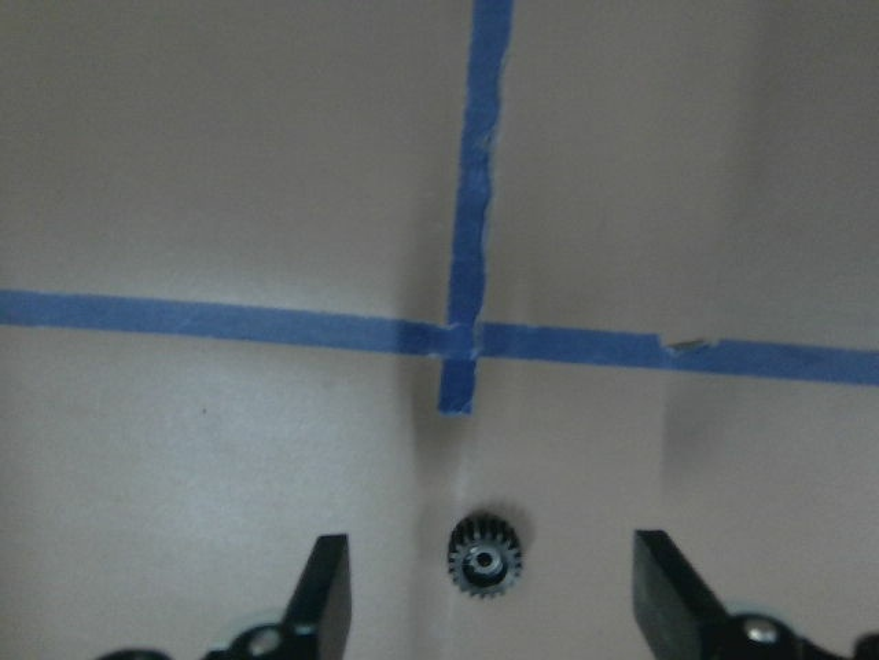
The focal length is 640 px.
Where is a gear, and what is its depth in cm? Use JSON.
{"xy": [484, 543], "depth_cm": 18.4}
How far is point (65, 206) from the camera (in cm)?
17.3
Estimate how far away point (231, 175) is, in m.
0.170
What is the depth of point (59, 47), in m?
0.164
